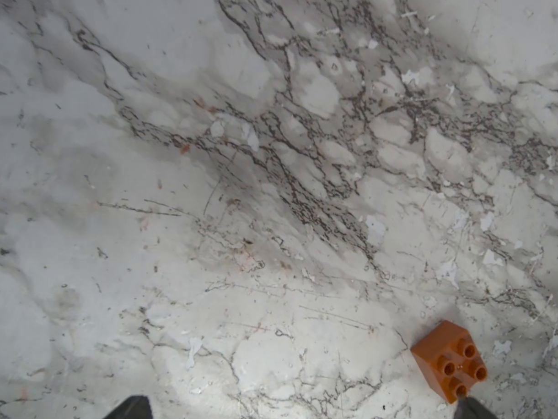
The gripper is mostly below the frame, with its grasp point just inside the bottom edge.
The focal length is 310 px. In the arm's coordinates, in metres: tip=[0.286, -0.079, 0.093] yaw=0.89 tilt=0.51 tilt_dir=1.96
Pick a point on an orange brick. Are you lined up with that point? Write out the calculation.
Orange brick: pixel (448, 359)
Where the gripper would land: (258, 325)
Offset right in the image ≈ 0.109 m
Offset up in the image ≈ -0.021 m
Image right, in the arm's axes = (cos(yaw), sin(yaw)) = (cos(0.89), sin(0.89)) = (0.629, 0.777)
Image up, in the arm's axes = (-sin(yaw), cos(yaw)) = (-0.777, 0.629)
Move = offset right × image right + offset up × image up = 0.109 × (0.629, 0.777) + (-0.021) × (-0.777, 0.629) = (0.085, 0.071) m
Goal = tip + move = (0.286, -0.079) + (0.085, 0.071) = (0.371, -0.008) m
Length of the move = √(0.085² + 0.071²) = 0.111 m
Lined up (within 0.02 m)? 0.111 ≥ 0.02, so no
